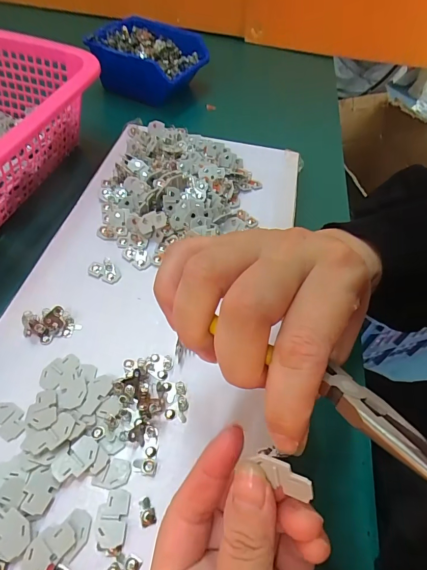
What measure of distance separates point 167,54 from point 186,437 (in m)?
0.48

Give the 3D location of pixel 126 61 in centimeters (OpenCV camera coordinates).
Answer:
(-10.9, -28.0, 45.6)

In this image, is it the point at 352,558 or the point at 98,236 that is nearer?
the point at 352,558

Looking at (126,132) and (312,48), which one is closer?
(126,132)

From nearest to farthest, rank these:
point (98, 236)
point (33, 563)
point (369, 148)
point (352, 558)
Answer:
1. point (33, 563)
2. point (352, 558)
3. point (98, 236)
4. point (369, 148)

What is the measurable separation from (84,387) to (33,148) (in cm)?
23.0

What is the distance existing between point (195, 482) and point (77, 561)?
9.1cm

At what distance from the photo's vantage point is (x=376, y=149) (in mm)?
1056

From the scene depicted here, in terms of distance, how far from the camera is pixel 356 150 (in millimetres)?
1075

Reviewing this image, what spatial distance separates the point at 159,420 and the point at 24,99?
1.346 feet

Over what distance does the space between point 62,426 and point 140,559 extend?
0.08m

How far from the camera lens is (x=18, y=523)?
18.8 centimetres

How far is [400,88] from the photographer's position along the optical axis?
2.14m

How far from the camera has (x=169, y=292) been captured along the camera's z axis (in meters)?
0.16

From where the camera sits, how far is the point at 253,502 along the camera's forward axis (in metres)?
0.14

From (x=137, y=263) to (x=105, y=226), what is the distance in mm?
53

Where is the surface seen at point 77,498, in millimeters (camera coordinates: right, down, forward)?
(-75, 118, 201)

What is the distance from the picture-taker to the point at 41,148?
34.4 centimetres

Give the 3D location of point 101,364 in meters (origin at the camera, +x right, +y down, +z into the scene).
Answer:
(-0.077, 0.055, 0.251)

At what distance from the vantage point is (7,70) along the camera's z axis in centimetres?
41.4

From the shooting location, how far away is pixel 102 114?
54.9cm

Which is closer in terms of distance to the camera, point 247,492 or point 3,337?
point 247,492

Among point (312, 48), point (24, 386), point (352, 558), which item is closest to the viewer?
point (352, 558)
